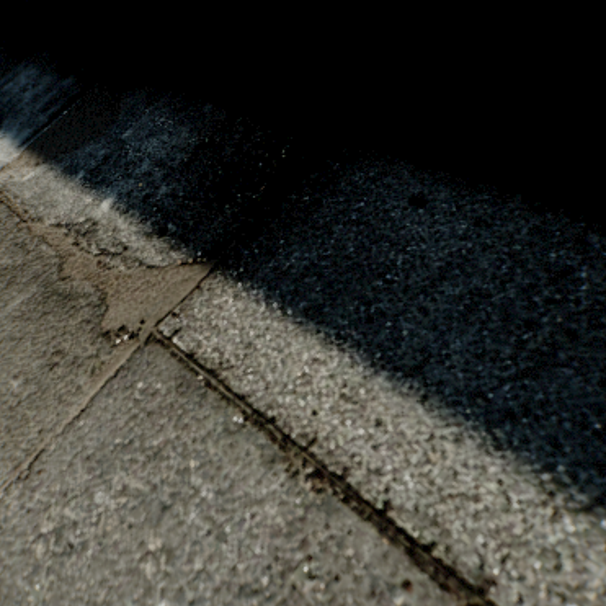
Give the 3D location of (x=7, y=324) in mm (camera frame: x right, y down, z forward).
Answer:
(-1370, 103, 2352)

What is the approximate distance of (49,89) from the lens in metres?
3.67

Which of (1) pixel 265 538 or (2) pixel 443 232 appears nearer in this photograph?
(1) pixel 265 538

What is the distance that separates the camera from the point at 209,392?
5.89 ft

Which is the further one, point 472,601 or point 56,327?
point 56,327

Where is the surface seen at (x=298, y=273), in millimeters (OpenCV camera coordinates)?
(-23, -106, 1984)

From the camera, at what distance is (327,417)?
5.28ft

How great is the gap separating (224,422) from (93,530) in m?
0.54

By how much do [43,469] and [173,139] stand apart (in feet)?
5.81

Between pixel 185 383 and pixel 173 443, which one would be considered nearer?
pixel 173 443

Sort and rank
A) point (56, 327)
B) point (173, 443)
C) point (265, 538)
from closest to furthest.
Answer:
point (265, 538), point (173, 443), point (56, 327)

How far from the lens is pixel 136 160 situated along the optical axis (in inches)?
110

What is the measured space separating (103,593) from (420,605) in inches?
36.5

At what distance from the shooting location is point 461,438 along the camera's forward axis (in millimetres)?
1454

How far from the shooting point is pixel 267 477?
1.55 metres

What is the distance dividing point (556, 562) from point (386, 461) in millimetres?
466

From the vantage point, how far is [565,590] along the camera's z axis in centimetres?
119

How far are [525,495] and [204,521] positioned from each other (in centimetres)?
90

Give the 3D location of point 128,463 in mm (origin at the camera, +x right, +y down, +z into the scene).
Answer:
(-599, 549, 1730)

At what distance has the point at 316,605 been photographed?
51.8 inches

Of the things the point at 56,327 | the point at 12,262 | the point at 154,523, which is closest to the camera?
the point at 154,523

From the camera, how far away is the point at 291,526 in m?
1.45

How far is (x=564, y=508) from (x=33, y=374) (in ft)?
6.42
